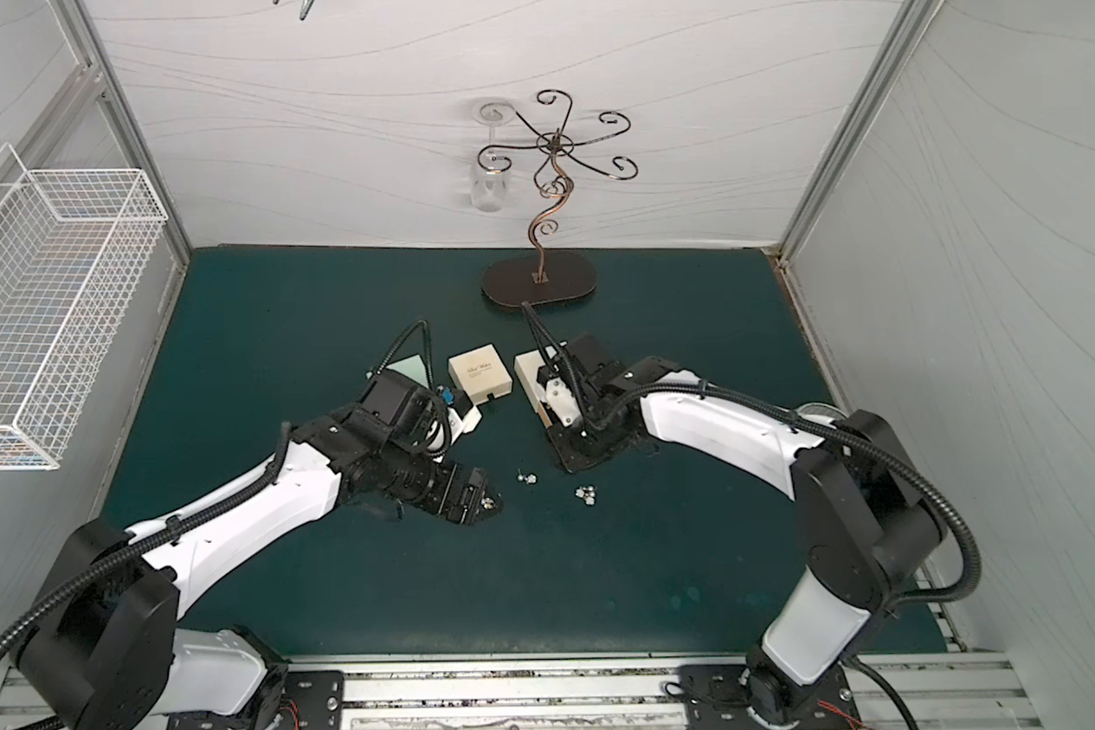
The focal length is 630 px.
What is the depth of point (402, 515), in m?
0.714
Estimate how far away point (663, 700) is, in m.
0.765
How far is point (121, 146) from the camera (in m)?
1.042
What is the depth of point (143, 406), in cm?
101.7
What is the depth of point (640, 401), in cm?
64.9
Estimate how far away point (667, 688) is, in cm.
75.8
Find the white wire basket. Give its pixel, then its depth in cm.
(70, 253), 79.0 cm
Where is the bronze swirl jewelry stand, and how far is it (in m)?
(557, 168), 0.988 m
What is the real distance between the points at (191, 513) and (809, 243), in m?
1.187
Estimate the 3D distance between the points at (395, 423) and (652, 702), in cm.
46.9
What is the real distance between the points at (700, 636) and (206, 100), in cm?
106.9
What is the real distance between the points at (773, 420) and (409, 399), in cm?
35.0
